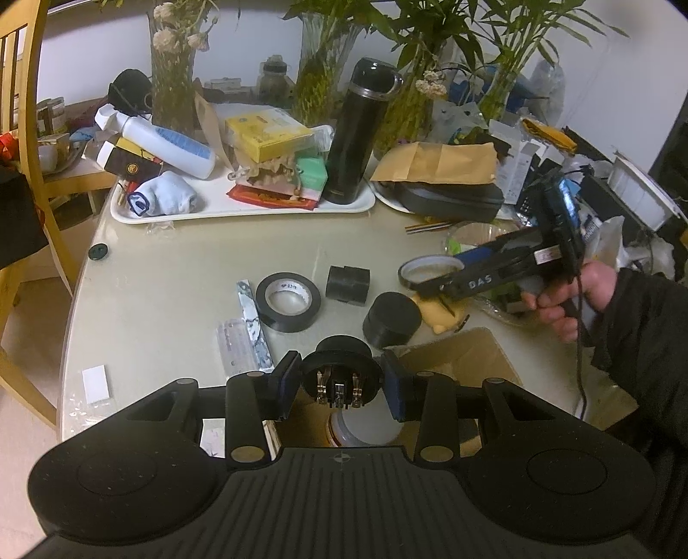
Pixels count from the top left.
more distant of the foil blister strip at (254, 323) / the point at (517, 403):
The foil blister strip at (254, 323).
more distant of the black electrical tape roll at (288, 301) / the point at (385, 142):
The point at (385, 142).
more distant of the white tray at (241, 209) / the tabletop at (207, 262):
The white tray.
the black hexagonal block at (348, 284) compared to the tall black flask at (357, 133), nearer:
The black hexagonal block.
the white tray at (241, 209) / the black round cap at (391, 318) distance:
10.7 inches.
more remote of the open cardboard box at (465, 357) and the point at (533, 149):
The point at (533, 149).
